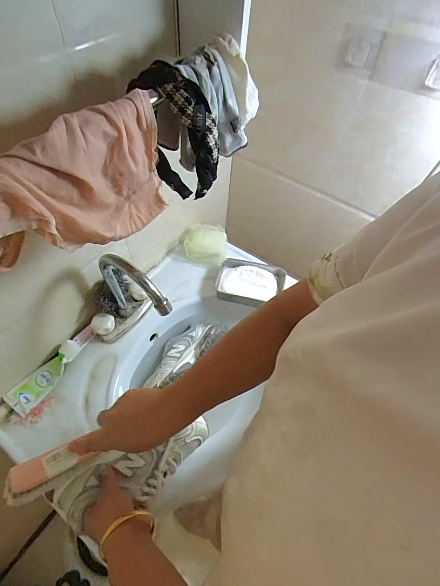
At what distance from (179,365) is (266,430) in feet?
1.242

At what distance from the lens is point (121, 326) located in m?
0.602

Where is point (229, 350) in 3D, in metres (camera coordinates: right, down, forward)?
(0.011, 0.068, 0.354)

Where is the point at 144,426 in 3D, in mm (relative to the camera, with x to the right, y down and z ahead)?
(-90, 159, 357)

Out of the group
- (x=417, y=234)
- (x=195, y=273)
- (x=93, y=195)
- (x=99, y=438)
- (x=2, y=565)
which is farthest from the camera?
(x=2, y=565)

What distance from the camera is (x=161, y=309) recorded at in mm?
446

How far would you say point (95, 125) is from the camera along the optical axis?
0.283 meters

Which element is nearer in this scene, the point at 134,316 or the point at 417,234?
the point at 417,234

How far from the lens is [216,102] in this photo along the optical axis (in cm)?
37.2

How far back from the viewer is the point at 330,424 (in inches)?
6.61

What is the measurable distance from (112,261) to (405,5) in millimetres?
530

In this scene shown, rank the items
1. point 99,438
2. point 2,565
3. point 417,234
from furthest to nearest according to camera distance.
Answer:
point 2,565, point 99,438, point 417,234

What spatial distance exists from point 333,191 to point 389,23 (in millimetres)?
271

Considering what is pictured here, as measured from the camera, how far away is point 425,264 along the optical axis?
17.5 centimetres

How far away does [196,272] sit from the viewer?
0.710 m

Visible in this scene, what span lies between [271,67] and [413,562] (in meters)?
0.687

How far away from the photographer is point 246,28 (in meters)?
0.356

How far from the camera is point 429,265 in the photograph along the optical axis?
0.171m

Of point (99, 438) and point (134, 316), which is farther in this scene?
point (134, 316)

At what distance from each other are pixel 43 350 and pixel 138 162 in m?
0.414

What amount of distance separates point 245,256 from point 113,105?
0.459m

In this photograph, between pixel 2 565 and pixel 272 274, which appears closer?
pixel 272 274

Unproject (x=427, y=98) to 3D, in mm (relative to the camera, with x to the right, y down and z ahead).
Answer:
(311, -293, 450)
